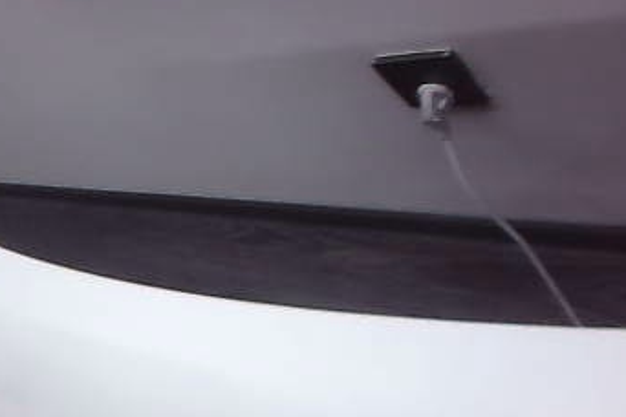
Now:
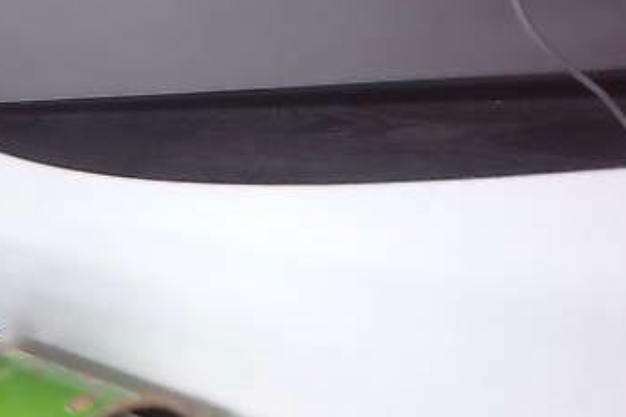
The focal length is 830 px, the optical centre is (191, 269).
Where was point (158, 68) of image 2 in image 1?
[108, 167]
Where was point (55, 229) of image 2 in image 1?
[32, 326]
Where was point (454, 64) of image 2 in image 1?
[389, 198]
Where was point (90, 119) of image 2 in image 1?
[32, 206]
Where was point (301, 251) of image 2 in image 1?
[281, 375]
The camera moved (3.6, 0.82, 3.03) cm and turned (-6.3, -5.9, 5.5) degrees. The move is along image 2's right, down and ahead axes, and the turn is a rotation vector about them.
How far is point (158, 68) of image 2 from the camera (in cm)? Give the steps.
Same point in image 1: (108, 167)
Lens distortion: small
With the camera's turn undone = (108, 167) rotated by (6.3, 5.9, -5.5) degrees = (179, 78)
Shift in x = 179 − 158 = 21 px
Pixels from centre = 179 − 191 = -12 px
Depth = (focal length × move right − pixels from centre × move ahead) / shift = (830 × 3.6 − (-12) × 3.03) / 21 = (2988 − (-36.36)) / 21 = 3024.36 / 21 = 144.0 cm
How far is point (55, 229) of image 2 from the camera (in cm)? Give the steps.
Same point in image 1: (32, 326)
Lens distortion: small
With the camera's turn undone = (32, 326) rotated by (6.3, 5.9, -5.5) degrees = (121, 245)
Shift in x = 121 − 55 = 66 px
Pixels from centre = 121 − 191 = -70 px
Depth = (focal length × move right − pixels from centre × move ahead) / shift = (830 × 3.6 − (-70) × 3.03) / 66 = (2988 − (-212.1)) / 66 = 3200.1 / 66 = 48.5 cm
